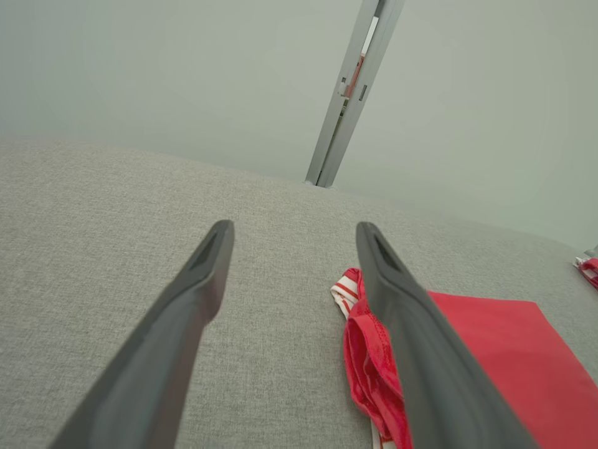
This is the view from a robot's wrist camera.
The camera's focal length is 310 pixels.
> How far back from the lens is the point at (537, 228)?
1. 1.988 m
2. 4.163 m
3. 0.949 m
3
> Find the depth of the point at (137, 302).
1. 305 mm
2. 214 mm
2
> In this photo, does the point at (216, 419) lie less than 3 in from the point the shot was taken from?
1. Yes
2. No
2
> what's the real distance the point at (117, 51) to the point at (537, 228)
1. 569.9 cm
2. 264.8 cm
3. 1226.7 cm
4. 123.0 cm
4
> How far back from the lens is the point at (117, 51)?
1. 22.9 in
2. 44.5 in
1
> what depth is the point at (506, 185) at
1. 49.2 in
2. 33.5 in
2
